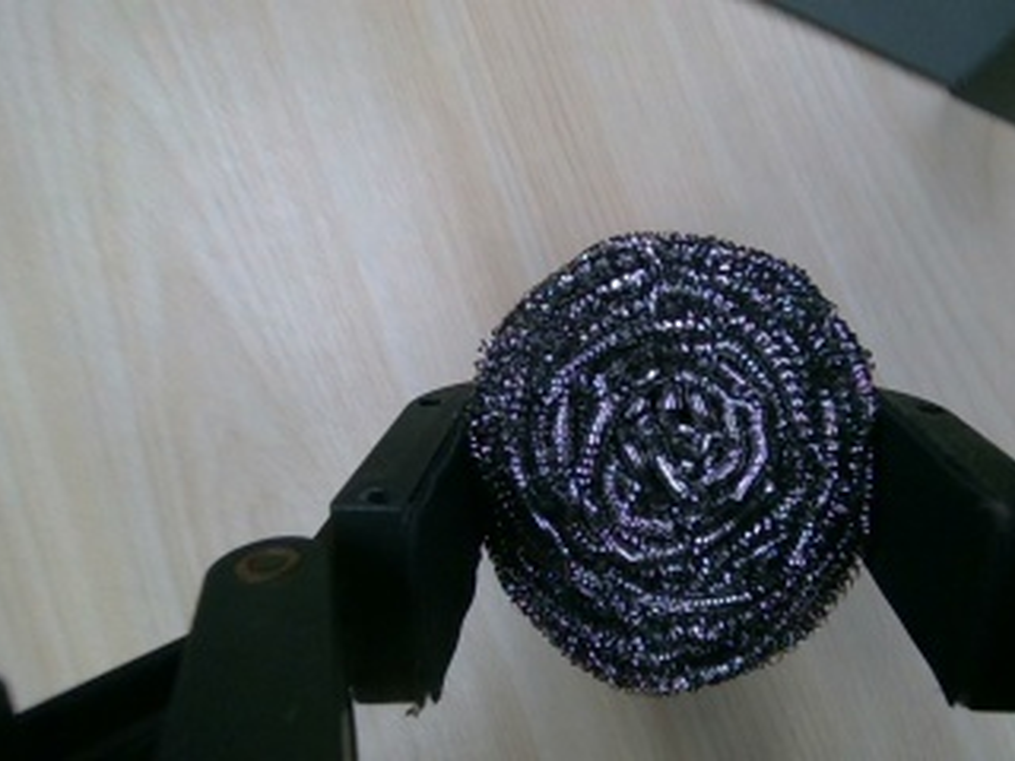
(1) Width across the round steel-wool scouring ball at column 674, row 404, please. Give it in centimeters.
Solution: 4.6
